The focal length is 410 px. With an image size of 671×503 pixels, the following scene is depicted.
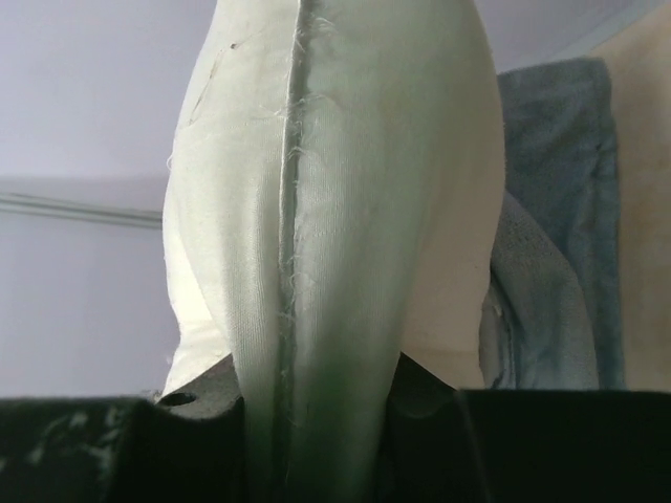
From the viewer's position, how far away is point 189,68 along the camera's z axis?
49.5cm

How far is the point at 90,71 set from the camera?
1.630 feet

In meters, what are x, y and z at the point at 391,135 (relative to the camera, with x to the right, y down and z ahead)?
(0.011, -0.023, 0.079)

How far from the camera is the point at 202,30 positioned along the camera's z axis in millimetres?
436

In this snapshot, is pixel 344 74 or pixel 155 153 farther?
pixel 155 153

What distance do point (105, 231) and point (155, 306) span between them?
7.87 inches

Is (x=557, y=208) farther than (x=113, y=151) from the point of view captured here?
No

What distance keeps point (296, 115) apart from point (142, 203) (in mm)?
953

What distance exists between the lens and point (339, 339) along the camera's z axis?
78 mm

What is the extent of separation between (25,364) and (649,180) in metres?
1.019

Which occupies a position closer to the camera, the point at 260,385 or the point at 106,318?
the point at 260,385

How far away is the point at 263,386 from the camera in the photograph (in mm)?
76

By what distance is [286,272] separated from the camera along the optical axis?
74 millimetres

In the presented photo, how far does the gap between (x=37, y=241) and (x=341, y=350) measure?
0.982m

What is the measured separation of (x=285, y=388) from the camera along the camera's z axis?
7.6 cm

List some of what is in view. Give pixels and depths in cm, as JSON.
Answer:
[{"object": "pillowcase", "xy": [556, 210], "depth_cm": 35.9}]

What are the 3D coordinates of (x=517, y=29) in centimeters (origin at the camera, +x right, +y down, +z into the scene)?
(19.2, -23.7, 42.8)

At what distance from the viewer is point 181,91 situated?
0.542 m
